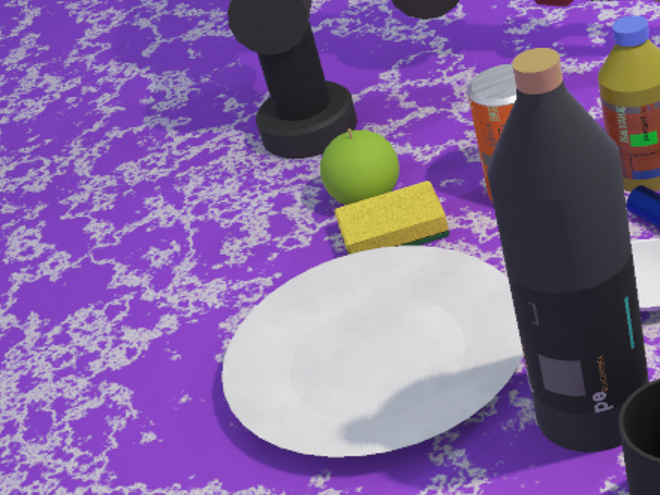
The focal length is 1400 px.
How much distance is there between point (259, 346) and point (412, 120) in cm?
36.9

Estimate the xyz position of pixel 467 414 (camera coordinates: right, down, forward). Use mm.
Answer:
(105, 128, 1069)

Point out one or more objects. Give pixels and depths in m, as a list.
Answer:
- plate (373, 352): 1.178 m

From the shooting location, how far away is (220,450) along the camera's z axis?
3.711 ft

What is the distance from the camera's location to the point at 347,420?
1118 millimetres

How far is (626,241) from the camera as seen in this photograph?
95.0cm

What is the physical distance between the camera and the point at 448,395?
43.66 inches

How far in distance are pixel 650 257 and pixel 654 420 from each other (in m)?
0.24

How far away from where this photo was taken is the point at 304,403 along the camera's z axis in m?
1.15

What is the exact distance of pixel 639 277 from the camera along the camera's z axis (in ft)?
3.85

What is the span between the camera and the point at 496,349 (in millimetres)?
1132

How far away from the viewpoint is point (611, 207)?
0.92 metres

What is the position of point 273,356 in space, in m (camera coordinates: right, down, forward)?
(-0.049, 0.094, 1.196)
